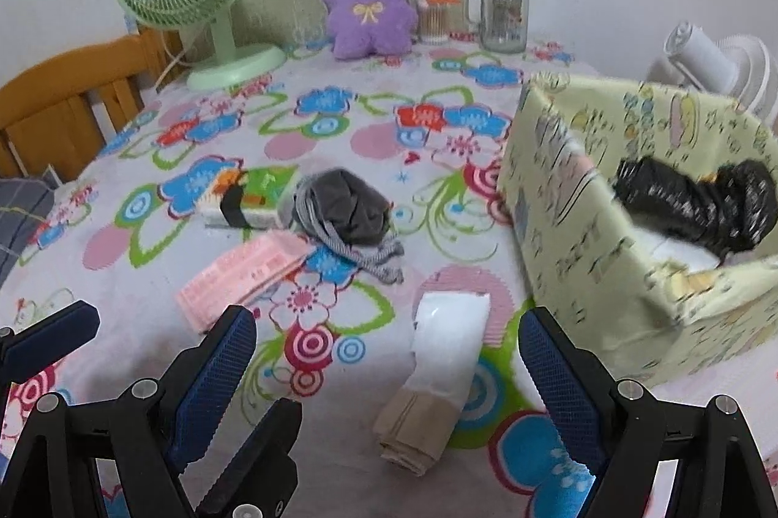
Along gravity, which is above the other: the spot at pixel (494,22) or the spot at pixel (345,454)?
The spot at pixel (494,22) is higher.
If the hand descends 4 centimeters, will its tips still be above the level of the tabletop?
Yes
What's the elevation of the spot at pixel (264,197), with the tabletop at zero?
Its height is 2.6 centimeters.
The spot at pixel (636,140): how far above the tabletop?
It's 6.1 centimeters up.
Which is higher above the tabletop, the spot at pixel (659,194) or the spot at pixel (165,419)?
The spot at pixel (165,419) is higher.
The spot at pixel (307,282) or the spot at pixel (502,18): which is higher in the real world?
The spot at pixel (502,18) is higher.
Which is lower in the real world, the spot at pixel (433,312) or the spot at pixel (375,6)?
It's the spot at pixel (433,312).
